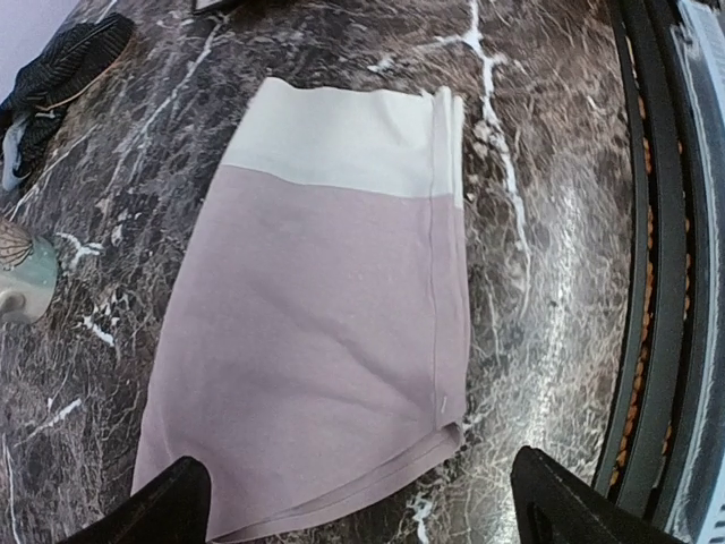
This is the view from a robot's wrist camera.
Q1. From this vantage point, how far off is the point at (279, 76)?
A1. The camera is 25.3 cm from the point at (279, 76).

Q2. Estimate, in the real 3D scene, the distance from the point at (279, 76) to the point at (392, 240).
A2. 15.4 cm

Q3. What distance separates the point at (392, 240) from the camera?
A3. Its depth is about 20.2 cm.

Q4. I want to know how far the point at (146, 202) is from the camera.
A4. Its depth is about 24.7 cm.

